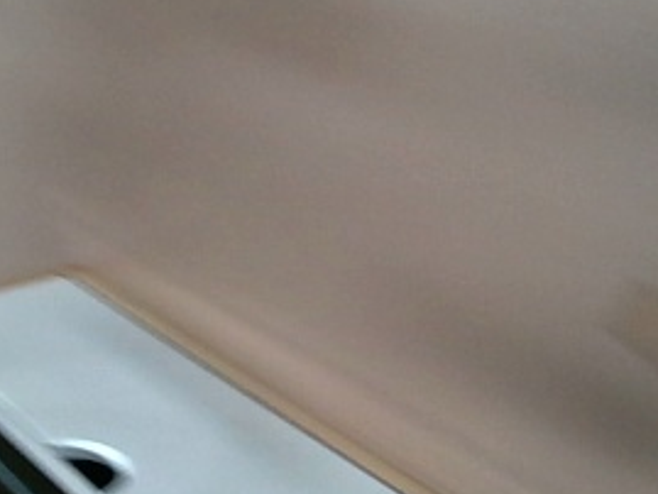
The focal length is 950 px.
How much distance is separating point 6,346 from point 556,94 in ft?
0.943

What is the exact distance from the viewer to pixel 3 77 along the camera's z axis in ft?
1.904

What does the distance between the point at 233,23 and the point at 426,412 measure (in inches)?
7.55

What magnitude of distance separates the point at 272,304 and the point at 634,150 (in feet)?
0.621

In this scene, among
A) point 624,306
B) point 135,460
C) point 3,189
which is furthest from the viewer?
point 3,189

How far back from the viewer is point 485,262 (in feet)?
1.178

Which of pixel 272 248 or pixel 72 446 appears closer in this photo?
pixel 72 446

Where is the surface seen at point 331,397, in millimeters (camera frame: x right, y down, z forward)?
(0, 68, 428)

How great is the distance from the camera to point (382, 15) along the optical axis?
0.371 m

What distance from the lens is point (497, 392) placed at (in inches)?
14.36

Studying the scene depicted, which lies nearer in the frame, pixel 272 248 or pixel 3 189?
pixel 272 248

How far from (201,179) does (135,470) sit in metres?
0.155

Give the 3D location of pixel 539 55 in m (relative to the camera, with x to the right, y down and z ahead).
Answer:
(0.070, -0.064, 0.330)

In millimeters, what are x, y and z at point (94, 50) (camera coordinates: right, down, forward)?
(-129, -108, 509)

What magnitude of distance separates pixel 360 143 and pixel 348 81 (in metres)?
0.025

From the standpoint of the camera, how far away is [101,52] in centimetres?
50.4

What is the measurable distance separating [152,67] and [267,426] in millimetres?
190

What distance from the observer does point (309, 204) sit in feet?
1.366

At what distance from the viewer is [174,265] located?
1.617 feet

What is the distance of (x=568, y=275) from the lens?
0.336 m

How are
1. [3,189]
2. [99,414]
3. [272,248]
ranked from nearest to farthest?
[99,414]
[272,248]
[3,189]

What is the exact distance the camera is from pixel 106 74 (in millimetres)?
504

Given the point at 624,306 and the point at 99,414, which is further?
the point at 99,414
